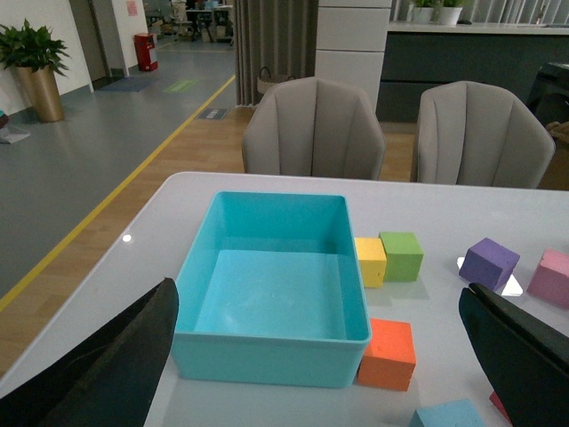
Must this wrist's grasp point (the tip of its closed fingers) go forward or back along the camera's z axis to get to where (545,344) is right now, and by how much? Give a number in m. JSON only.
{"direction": "back", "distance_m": 0.029}

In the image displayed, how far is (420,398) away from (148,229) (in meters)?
0.573

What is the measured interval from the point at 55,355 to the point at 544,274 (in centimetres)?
72.7

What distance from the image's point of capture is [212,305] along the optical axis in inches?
21.51

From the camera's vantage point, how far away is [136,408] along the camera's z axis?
80mm

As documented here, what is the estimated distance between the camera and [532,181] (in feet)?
3.291

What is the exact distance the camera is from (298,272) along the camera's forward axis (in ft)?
2.010

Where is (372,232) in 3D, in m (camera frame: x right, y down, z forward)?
(0.179, 0.029, 0.722)

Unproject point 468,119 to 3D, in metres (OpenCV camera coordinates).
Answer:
(0.533, -0.284, 1.014)

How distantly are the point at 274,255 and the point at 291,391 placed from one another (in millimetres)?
262

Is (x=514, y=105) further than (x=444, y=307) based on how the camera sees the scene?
Yes

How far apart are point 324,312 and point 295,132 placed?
0.611 metres

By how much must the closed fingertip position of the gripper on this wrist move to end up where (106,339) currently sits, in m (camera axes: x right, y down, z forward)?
(-0.046, 0.004, -0.028)

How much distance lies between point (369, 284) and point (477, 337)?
0.501 metres

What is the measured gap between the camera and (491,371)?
8.8cm

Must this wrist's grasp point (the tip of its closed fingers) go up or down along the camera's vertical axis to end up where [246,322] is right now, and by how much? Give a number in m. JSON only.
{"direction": "down", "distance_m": 0.131}

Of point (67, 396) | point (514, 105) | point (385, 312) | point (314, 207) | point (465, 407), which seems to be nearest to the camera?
point (67, 396)

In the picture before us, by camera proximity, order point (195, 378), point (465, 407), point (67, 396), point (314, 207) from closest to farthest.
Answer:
point (67, 396)
point (465, 407)
point (195, 378)
point (314, 207)

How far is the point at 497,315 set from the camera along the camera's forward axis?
0.278 feet

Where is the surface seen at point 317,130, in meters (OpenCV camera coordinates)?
(0.096, -0.250, 1.010)

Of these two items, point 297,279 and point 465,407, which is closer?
point 465,407

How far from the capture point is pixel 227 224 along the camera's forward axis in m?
0.679

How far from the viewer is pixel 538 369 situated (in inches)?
2.91

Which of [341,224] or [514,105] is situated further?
[514,105]

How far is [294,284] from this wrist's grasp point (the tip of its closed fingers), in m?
0.493

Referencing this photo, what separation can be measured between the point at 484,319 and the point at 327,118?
3.139ft

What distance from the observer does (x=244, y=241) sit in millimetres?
684
